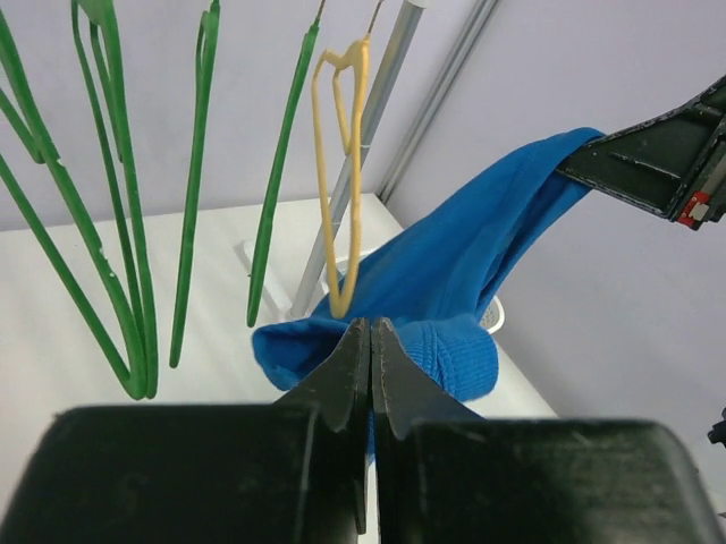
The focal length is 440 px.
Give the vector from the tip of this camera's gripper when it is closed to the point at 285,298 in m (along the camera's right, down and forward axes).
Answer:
(-0.144, 0.025, 0.611)

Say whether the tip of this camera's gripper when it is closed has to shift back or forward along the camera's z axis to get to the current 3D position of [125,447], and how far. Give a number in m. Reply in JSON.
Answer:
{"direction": "back", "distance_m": 0.117}

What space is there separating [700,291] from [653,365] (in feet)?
0.491

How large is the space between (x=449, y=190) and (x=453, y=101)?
192 millimetres

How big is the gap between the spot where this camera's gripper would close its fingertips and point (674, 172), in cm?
23.3

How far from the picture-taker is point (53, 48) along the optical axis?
52.9 cm

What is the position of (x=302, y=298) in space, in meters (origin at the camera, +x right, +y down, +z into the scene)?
(-0.101, 0.039, 0.675)

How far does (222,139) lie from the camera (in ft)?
2.505

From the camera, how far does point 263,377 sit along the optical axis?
664 mm

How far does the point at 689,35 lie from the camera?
628mm

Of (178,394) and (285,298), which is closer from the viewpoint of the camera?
(178,394)

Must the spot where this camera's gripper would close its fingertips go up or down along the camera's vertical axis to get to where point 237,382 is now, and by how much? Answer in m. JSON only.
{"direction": "down", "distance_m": 0.141}

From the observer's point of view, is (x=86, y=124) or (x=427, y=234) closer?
(x=427, y=234)

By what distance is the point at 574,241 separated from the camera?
808mm

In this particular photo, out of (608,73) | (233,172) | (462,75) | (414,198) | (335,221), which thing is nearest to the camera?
(335,221)

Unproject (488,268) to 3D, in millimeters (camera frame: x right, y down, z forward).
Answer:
(76, -3, 280)

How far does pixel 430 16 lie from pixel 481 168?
307 millimetres

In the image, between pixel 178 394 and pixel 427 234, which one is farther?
pixel 178 394

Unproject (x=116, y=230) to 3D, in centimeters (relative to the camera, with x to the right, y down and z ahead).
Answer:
(-42.4, -7.1, 73.7)

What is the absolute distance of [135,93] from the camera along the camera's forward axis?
619mm

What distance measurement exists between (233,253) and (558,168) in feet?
2.063

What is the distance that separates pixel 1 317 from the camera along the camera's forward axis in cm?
57.3

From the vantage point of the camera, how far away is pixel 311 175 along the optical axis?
3.157 feet

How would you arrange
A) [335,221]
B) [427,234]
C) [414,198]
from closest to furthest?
[427,234], [335,221], [414,198]

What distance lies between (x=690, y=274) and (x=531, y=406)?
356 mm

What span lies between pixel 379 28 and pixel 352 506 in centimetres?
85.3

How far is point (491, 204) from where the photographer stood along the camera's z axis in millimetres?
306
